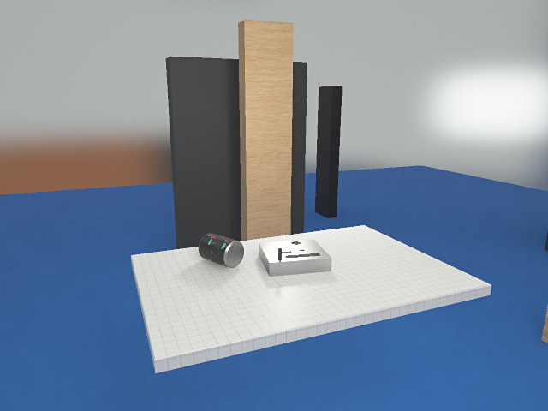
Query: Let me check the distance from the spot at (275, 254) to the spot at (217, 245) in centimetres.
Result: Approximately 15.3 centimeters.
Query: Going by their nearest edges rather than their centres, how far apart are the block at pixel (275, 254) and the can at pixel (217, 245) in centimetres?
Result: Approximately 4.9 centimeters.
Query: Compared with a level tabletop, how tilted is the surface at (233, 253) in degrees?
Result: Approximately 90°.
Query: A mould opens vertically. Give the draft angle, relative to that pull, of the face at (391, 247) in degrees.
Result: Approximately 90°.
